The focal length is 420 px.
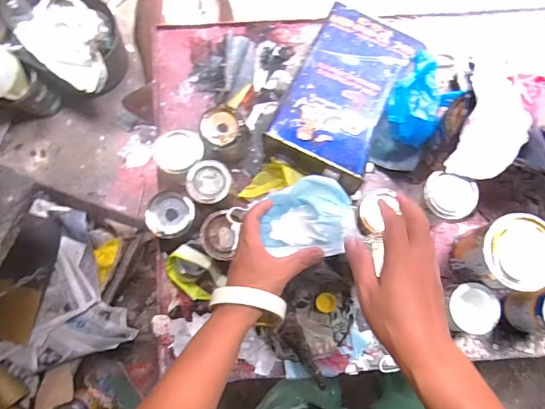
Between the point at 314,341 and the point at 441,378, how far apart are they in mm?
333

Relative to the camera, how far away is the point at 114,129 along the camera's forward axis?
1.527 metres

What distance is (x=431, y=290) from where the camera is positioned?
384mm

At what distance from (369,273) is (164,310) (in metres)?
0.411

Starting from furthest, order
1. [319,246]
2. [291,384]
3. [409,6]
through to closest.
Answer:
[409,6], [291,384], [319,246]

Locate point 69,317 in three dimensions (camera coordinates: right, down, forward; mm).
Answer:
(-516, 294, 1132)

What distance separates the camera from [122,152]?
148.9 centimetres

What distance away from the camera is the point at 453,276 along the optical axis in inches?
26.58

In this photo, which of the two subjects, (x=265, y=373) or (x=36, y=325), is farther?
(x=36, y=325)

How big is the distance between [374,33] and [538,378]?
1.257m

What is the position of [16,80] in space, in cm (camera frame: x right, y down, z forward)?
(-76.9, -37.3, 138.2)

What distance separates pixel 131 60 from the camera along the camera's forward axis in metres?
1.572

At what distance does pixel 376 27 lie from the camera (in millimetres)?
652

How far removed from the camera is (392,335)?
0.367 meters

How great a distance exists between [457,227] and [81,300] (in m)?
0.937

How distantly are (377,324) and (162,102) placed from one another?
56.1 centimetres

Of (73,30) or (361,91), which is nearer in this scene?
(361,91)

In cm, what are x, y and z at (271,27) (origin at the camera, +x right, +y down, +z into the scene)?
(0.2, -31.8, 77.9)

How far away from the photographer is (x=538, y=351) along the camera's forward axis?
2.115 ft

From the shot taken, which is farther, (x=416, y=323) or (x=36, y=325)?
(x=36, y=325)

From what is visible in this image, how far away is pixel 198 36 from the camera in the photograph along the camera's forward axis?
0.783m

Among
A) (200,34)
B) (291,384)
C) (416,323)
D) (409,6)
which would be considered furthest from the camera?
(409,6)

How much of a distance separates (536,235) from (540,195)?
0.073 metres
